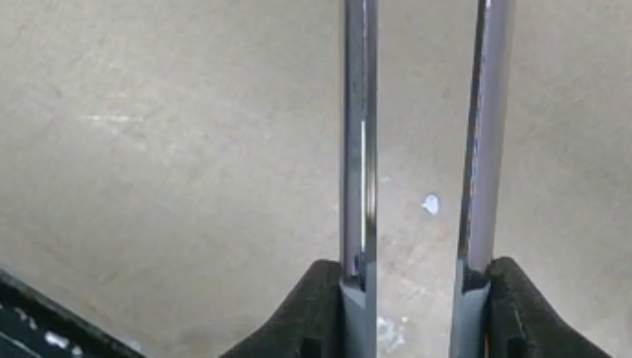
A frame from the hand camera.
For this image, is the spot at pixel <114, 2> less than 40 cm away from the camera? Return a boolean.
True
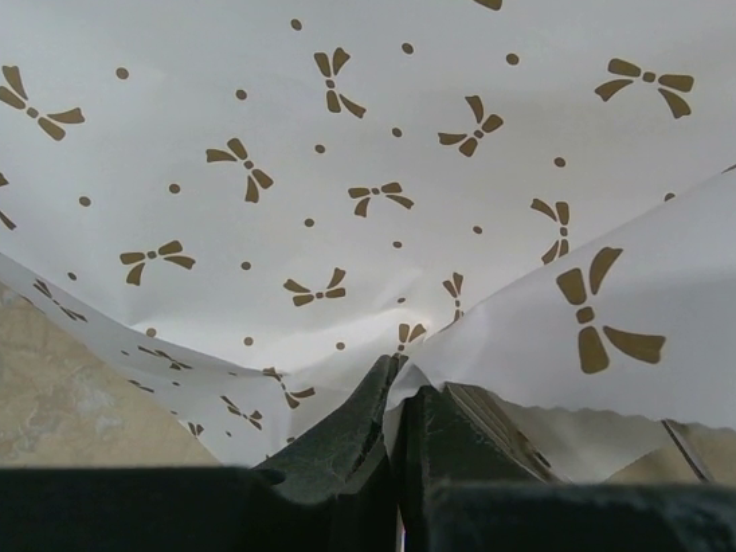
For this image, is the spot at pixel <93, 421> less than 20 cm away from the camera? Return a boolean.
False
